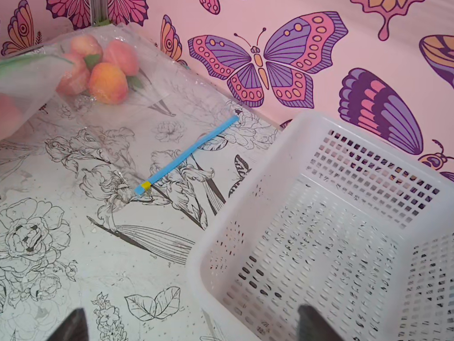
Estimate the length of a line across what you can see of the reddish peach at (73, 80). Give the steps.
True size ≈ 6.9 cm
Edge pixels: (70, 95), (79, 55)
Size in pixels = sqrt((79 - 70)^2 + (95 - 55)^2) = 41 px
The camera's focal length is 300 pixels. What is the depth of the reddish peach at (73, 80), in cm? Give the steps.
Distance from the camera = focal length * true size / size in pixels = 300 * 6.9 / 41 = 50.5 cm
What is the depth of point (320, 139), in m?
0.478
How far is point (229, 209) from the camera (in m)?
0.330
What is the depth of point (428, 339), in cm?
31.9
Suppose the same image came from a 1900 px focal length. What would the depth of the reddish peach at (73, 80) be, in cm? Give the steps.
Distance from the camera = focal length * true size / size in pixels = 1900 * 6.9 / 41 = 319.8 cm
